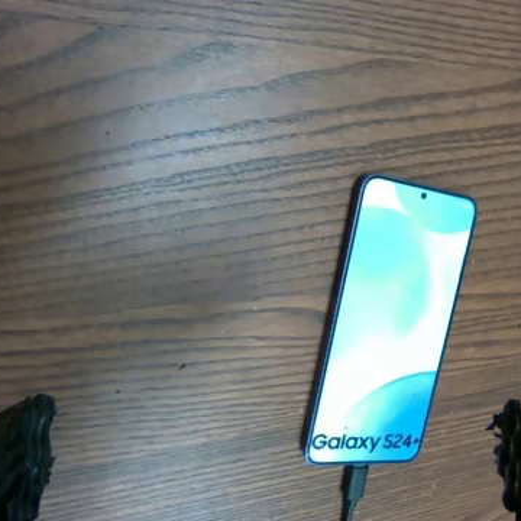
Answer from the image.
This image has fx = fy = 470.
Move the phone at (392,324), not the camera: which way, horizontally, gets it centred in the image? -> Left
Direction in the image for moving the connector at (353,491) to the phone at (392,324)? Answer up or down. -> Up
